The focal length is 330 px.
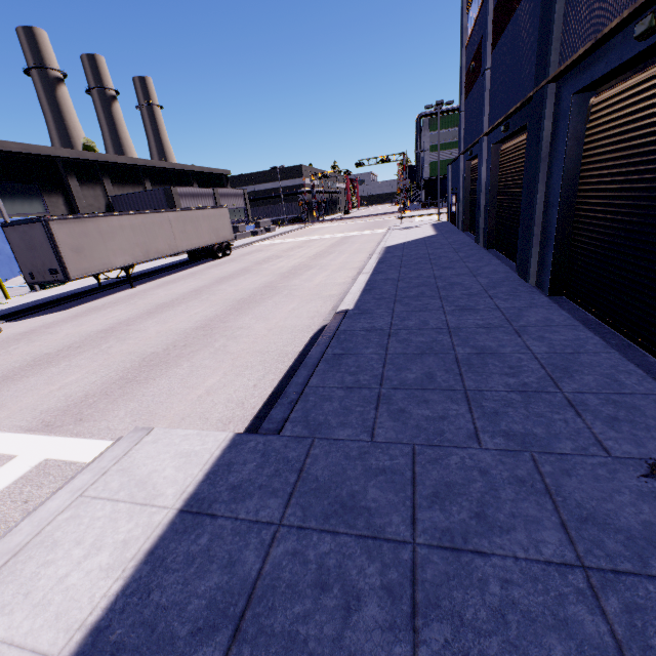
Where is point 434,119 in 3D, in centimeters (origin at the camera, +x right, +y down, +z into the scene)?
(1860, -3657, 5750)

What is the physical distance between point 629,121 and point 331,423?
7.29 meters

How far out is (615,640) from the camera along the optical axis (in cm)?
210

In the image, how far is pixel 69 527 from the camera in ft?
11.2

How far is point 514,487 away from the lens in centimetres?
323

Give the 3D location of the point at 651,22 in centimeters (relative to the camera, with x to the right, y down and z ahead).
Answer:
(439, -416, 446)

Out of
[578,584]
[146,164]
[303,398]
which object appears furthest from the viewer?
[146,164]

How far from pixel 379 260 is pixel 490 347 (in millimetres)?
10429

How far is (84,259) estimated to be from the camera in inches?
614

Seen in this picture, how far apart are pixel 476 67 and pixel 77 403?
22419 mm

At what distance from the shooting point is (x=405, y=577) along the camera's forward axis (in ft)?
8.48

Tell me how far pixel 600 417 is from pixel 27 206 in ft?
132

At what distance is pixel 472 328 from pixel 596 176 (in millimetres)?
4050

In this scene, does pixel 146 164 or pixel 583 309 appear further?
pixel 146 164

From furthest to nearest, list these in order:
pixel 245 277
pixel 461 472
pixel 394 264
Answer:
1. pixel 245 277
2. pixel 394 264
3. pixel 461 472

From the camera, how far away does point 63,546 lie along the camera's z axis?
3.21 meters

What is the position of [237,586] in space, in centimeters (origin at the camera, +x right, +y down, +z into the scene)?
(-74, 211, 267)

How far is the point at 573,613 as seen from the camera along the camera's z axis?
2248 mm

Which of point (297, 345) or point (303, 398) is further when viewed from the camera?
point (297, 345)

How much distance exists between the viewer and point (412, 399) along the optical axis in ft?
15.8

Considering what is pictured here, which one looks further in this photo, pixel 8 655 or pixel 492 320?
pixel 492 320

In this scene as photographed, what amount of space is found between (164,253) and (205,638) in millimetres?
21629

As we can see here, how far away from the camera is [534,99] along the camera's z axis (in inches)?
339
